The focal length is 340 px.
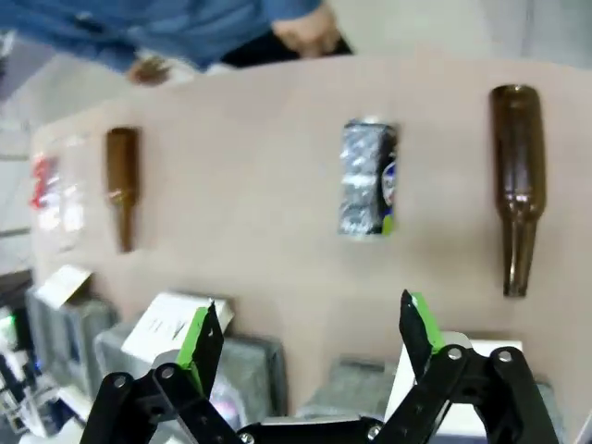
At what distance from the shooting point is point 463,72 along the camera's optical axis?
0.279m

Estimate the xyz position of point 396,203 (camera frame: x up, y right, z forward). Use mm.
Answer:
(30, 109, 334)

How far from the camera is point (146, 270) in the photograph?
536 mm

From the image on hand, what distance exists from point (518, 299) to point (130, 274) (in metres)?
0.581

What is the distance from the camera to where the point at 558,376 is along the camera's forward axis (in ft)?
0.794

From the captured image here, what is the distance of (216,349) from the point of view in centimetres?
13.2

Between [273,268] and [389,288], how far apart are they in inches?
5.69

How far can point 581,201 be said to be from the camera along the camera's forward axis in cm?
23.4

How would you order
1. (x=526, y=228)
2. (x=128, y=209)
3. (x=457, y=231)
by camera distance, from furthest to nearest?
(x=128, y=209) > (x=457, y=231) > (x=526, y=228)

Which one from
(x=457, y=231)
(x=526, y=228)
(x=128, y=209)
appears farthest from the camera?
(x=128, y=209)

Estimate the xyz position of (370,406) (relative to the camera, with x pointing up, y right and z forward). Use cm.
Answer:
(-16.9, 7.8, 29.1)

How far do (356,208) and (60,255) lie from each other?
0.713m

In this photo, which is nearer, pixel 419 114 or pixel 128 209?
pixel 419 114

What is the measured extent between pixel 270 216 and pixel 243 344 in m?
0.161

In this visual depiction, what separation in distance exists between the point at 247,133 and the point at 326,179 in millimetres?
127

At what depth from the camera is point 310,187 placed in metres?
0.377

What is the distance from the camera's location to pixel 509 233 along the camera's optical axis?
0.248m

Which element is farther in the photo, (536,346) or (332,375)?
(332,375)

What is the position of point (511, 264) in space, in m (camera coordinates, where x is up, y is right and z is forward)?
(-0.028, 0.192, 0.250)

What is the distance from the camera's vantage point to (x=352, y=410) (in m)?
0.290

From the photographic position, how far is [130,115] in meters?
0.517

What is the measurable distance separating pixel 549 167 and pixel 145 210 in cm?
56.3

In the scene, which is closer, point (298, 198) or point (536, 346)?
point (536, 346)
